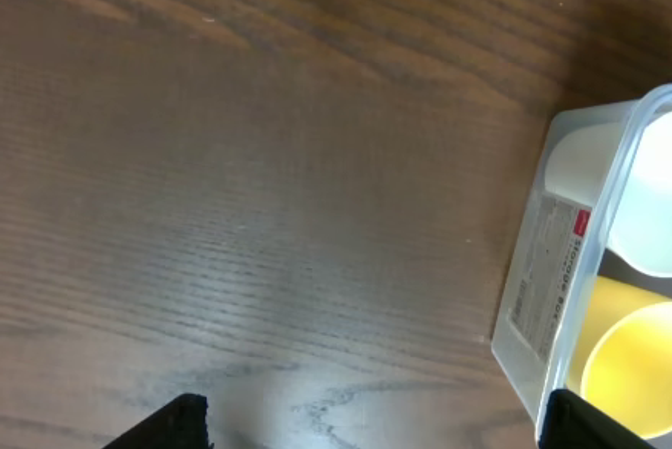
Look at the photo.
* **distance camera to the white label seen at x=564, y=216 (metres):** 0.249
